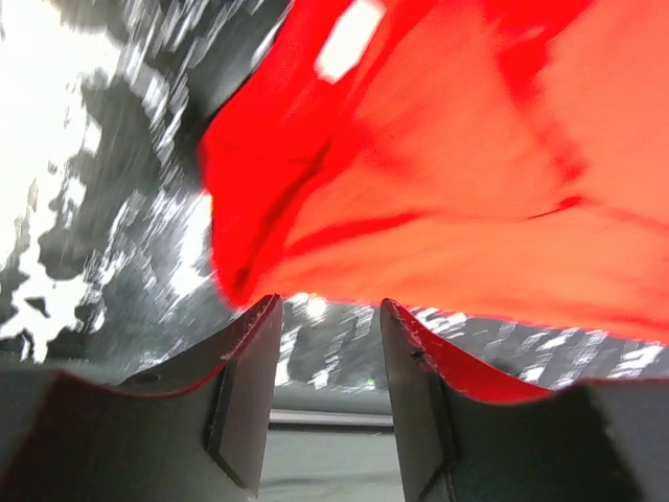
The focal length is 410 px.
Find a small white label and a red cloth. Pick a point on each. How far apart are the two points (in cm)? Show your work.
Small white label: at (349, 39), depth ≈ 18.8 cm
Red cloth: at (479, 172), depth ≈ 25.6 cm
Difference in the image plane ≈ 9.7 cm
Depth difference = 25.6 - 18.8 = 6.8 cm
Total distance = √(difference in the image plane² + depth difference²) = √(9.7² + 6.8²) = 11.8 cm
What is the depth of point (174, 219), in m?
0.200
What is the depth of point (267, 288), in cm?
22.6
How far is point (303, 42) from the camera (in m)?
0.183
